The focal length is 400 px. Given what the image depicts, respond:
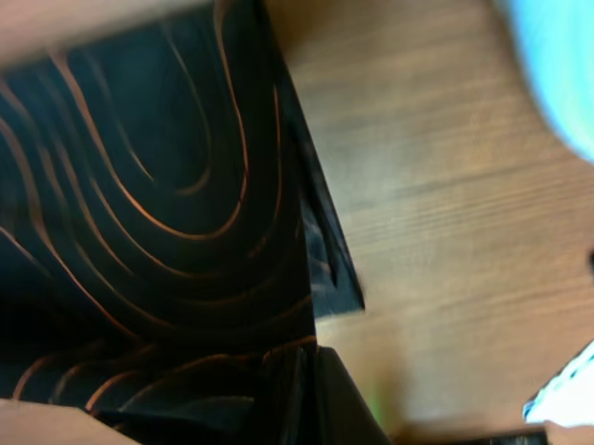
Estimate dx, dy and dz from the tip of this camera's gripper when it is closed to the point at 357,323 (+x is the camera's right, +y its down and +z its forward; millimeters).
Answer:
(36, 30, 162)

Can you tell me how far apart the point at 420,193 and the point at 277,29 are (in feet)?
0.323

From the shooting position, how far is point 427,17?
14.3 centimetres

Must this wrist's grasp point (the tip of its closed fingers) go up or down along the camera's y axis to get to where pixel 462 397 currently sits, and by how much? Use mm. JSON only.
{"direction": "down", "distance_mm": 105}

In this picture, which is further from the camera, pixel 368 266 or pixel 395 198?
pixel 368 266

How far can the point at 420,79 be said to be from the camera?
0.157 metres

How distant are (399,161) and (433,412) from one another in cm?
25.0

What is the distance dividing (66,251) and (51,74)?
0.094 m

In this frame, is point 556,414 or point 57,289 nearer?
point 57,289

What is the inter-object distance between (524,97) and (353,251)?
10.8 centimetres

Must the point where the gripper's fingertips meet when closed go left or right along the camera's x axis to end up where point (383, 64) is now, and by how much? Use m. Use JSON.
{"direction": "right", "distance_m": 0.031}

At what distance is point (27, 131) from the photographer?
0.569 ft

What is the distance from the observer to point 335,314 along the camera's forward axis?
0.823ft

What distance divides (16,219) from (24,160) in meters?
0.037

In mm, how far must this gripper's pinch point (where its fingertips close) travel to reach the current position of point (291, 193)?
106

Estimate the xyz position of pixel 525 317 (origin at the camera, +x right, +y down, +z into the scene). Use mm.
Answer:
(146, 61, 252)

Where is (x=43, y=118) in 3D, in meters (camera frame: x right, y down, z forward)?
(-0.106, -0.044, 0.169)

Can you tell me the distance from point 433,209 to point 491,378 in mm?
178

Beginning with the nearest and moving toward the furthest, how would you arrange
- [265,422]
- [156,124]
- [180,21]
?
1. [265,422]
2. [180,21]
3. [156,124]

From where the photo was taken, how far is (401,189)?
0.627 feet

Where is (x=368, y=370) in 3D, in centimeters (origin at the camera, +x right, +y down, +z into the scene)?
(5.2, 10.8, 29.1)

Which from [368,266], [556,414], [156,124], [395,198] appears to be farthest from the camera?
[556,414]

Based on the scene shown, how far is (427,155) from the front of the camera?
0.587ft

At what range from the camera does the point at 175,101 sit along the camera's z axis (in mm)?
163

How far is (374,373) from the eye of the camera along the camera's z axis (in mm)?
294

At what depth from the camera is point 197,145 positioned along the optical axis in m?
0.175

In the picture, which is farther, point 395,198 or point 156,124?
point 395,198
